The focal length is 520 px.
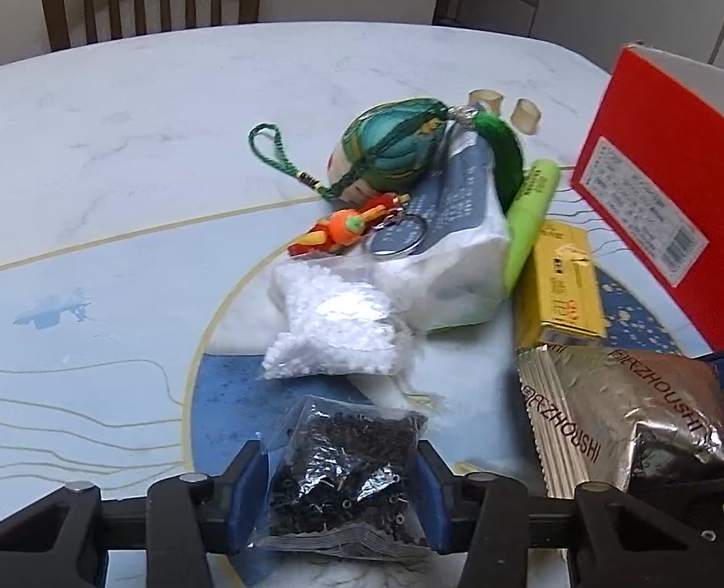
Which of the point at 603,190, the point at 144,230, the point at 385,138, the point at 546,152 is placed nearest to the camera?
the point at 385,138

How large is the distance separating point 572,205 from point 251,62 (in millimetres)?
274

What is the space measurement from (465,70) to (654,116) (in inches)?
9.19

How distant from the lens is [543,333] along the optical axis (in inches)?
7.77

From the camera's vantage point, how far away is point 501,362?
215 mm

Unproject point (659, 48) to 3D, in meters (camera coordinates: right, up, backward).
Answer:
(1.249, 1.043, -1.731)

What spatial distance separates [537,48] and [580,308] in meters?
0.478

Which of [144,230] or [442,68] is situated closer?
[144,230]

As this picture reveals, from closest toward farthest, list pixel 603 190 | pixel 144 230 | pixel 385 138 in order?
pixel 385 138, pixel 144 230, pixel 603 190

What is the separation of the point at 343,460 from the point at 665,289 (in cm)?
23.7

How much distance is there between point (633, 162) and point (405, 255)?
17.6 cm

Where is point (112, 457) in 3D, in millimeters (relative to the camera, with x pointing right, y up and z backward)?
(-87, -56, -158)

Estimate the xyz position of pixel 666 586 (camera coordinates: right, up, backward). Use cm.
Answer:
(4.3, -4.0, -5.4)

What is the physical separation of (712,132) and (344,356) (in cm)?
22.4

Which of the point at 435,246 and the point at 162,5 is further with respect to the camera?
the point at 162,5

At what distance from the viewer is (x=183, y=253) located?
23.2cm

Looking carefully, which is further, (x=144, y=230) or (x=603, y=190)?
(x=603, y=190)

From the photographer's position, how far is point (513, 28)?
2.463 m

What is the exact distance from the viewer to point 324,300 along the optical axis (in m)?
0.192

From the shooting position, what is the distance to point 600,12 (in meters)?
1.938

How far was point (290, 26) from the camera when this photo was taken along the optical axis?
1.533 ft

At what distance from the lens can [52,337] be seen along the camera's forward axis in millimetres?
187

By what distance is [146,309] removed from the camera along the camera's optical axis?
0.205 meters
